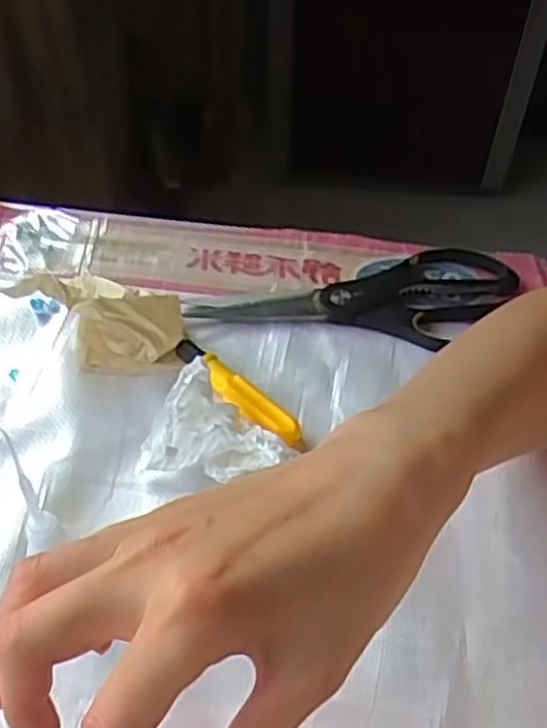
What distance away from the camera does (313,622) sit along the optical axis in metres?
0.21

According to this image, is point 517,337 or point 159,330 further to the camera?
point 159,330

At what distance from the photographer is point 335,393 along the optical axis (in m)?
0.47

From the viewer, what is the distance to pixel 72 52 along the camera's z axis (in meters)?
1.50

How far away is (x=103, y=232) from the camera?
572 mm

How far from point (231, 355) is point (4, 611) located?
0.29 metres

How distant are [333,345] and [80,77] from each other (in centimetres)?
127.2

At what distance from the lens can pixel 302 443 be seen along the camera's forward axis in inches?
17.39

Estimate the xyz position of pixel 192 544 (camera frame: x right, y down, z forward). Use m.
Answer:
(-0.024, 0.054, 0.214)

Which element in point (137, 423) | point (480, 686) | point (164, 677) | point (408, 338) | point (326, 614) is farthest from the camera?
point (408, 338)

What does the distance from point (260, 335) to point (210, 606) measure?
1.038 ft

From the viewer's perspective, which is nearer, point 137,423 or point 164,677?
point 164,677

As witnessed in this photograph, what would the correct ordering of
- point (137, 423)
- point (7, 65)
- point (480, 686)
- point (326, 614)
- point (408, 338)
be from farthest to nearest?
point (7, 65) > point (408, 338) > point (137, 423) > point (480, 686) > point (326, 614)

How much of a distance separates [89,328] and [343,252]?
19.6cm

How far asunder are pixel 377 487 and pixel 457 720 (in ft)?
0.57

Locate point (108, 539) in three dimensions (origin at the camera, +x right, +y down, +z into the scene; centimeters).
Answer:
(-5.3, 5.6, 23.0)

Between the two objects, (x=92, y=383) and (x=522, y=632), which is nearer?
(x=522, y=632)

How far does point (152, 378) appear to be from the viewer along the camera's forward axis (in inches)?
18.82

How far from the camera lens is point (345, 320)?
0.51 meters

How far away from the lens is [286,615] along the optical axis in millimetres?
210

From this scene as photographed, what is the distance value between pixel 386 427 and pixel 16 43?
1.38m

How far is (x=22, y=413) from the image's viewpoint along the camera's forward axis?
448 mm

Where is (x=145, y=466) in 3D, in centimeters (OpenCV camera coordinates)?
(-7.4, 6.0, 42.0)
